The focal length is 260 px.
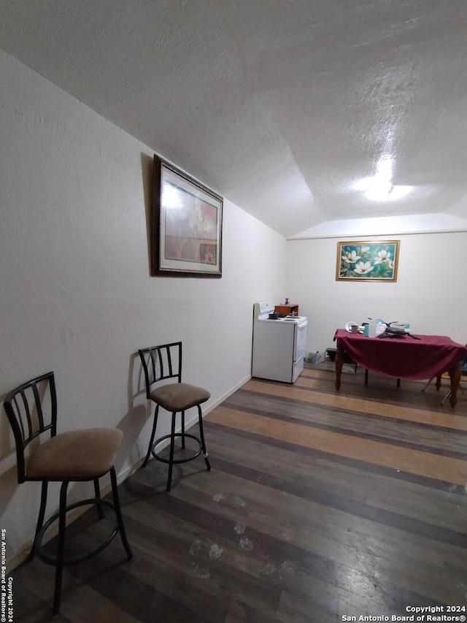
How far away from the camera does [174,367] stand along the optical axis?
7.61 ft

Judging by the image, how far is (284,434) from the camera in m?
2.48

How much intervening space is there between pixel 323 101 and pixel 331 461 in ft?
8.59

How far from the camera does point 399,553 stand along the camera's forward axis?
4.50ft

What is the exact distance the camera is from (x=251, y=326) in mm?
3840

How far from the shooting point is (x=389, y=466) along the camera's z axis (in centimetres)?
206

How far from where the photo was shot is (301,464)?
206 centimetres

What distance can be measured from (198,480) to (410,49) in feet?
9.35

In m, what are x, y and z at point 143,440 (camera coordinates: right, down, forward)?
(-0.69, 0.99, 2.03)

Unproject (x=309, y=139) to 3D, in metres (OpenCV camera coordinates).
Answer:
(0.64, -1.44, 2.22)

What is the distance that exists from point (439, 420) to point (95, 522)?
3.23 m

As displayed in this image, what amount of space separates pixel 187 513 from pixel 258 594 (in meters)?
0.58

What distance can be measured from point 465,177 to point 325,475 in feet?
11.1

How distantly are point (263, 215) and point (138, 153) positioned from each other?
86.3 inches

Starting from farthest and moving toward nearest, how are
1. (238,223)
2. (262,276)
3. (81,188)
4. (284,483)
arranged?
(262,276) > (238,223) > (284,483) > (81,188)

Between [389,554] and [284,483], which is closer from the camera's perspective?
[389,554]

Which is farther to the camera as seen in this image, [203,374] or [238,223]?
[238,223]

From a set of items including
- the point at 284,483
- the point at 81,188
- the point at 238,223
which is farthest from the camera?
the point at 238,223

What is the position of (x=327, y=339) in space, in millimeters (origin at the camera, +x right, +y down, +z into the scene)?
(1792, 544, 5055)

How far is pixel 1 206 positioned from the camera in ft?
3.78

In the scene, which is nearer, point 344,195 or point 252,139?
point 252,139

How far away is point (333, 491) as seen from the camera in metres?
1.80

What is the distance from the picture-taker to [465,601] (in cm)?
116
